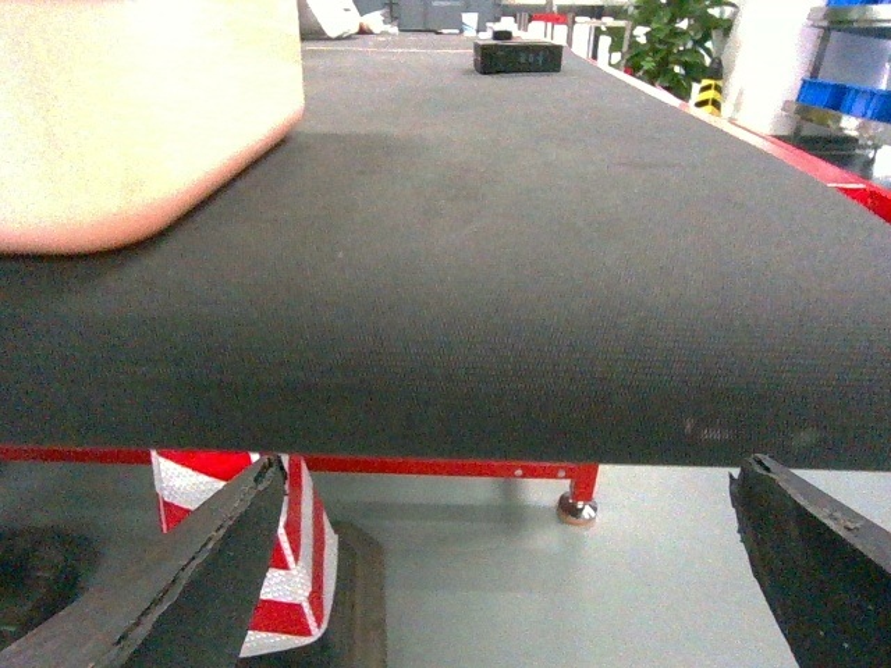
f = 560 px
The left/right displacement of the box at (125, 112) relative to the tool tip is 5.5 inches to the left.
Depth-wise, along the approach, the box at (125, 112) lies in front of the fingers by 6.1 inches.
